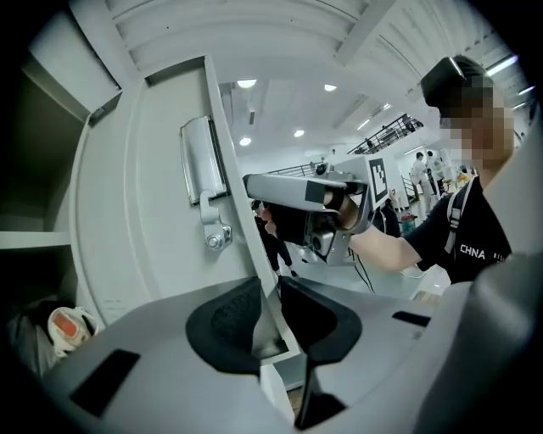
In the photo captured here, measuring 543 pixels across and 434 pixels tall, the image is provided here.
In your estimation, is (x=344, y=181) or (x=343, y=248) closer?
(x=344, y=181)

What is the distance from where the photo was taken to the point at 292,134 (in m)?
6.961

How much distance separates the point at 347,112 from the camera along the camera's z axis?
5.789m

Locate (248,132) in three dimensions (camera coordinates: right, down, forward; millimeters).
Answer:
(-1109, -3910, 5502)

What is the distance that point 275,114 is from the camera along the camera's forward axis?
200.30 inches

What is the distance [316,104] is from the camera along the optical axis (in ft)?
16.318

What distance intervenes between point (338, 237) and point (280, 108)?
21.947 ft

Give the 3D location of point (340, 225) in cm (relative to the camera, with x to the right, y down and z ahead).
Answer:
(8.8, 1.5, 15.0)

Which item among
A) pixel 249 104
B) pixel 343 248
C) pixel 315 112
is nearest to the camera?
pixel 343 248

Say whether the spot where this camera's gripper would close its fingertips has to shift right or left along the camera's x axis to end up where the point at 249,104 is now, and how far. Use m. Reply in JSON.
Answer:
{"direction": "left", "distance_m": 0.731}

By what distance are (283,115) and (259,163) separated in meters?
2.767

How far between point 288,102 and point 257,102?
146.3cm

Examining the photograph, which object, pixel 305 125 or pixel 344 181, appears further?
pixel 305 125

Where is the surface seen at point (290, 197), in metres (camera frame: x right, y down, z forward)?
(0.018, -0.015, 0.118)

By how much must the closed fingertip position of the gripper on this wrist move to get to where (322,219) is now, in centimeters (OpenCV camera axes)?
(5.9, -4.6, 5.1)

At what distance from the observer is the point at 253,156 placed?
6.740 meters

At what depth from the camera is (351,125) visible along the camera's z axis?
6882 millimetres

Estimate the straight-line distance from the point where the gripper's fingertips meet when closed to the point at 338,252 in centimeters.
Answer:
9.4

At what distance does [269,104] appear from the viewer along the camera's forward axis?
4418mm

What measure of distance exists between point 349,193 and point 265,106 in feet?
20.561

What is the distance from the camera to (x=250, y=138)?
5.886 metres

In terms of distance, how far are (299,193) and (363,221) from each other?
90mm

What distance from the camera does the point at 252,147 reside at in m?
6.607

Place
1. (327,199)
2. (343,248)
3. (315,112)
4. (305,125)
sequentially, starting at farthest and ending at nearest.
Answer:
(305,125)
(315,112)
(343,248)
(327,199)

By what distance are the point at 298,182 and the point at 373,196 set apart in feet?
0.325

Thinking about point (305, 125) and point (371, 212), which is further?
point (305, 125)
